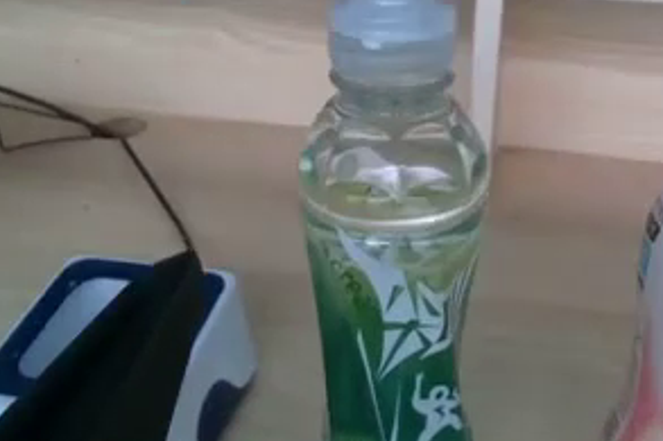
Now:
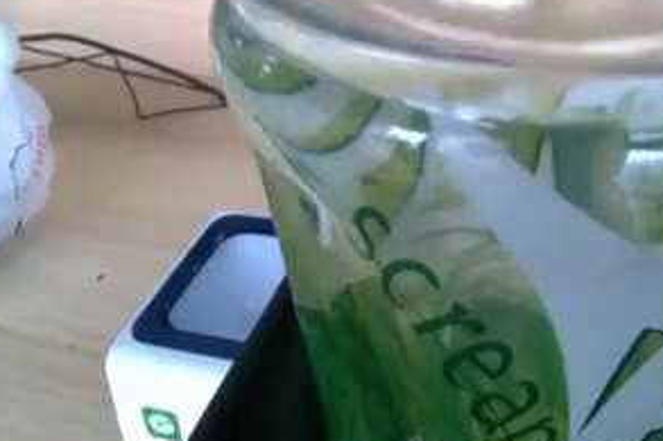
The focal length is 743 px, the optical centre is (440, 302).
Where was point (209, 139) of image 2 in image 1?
[77, 172]
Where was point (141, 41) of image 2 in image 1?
[4, 70]
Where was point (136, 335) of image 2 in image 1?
out of view
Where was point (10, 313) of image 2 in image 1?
out of view
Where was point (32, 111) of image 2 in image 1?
out of view
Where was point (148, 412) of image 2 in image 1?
out of view
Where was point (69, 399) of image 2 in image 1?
out of view
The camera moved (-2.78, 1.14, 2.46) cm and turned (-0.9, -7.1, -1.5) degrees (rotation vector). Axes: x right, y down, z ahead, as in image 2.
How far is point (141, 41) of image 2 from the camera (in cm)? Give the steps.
Same point in image 1: (4, 70)
Lens distortion: small
Without the rotation = (4, 70) rotated by (0.9, 7.1, 1.5) degrees = (124, 62)
Parallax in y = 62 − 41 = 21 px
Pixels from centre = 62 − 302 = -240 px
Depth = (focal length × move down − pixels from centre × move ahead) ÷ parallax = (743 × 1.14 − (-240) × 2.46) ÷ 21 = (847.02 − (-590.4)) ÷ 21 = 1437.42 ÷ 21 = 68.4 cm
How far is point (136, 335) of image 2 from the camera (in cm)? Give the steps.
Same point in image 1: out of view, so can't triangulate
Estimated depth ≈ 29.6 cm
